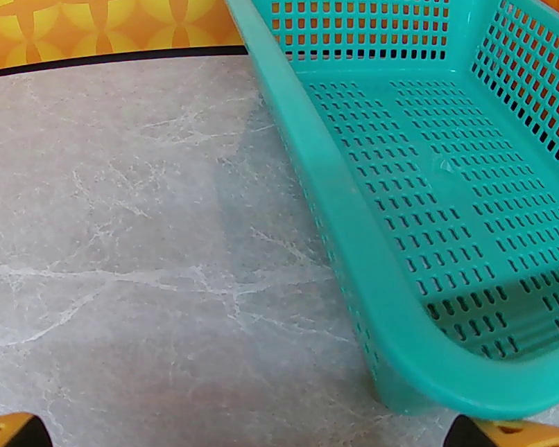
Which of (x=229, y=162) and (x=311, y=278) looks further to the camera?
(x=229, y=162)

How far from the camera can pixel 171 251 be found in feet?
0.768

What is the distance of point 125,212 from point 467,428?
0.214 m

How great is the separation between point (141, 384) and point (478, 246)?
0.612ft

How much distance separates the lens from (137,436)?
0.542 ft

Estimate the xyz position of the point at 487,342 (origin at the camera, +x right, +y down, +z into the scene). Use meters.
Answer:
(0.102, 0.058, 0.203)

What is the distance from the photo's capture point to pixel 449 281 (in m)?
0.228

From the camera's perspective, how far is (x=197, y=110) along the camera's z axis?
32.6 cm

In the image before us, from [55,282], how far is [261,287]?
10.3 cm

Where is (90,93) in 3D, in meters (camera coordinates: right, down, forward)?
(-0.148, -0.103, 0.337)

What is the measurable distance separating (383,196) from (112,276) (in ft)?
0.506

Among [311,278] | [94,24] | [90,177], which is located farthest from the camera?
[94,24]

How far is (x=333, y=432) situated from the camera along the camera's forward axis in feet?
0.572

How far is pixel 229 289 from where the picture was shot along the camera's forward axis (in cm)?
22.1

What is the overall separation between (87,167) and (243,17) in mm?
143

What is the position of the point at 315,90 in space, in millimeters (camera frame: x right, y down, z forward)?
(28, -98, 335)

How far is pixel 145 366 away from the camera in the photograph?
0.188m

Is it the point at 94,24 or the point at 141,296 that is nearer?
the point at 141,296

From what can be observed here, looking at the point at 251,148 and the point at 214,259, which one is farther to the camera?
the point at 251,148

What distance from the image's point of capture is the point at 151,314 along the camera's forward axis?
207 mm

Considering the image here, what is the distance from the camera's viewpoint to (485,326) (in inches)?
8.25

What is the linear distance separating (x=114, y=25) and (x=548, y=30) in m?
0.368

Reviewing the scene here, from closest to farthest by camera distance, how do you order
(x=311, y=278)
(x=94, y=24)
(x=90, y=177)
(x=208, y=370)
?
(x=208, y=370) → (x=311, y=278) → (x=90, y=177) → (x=94, y=24)
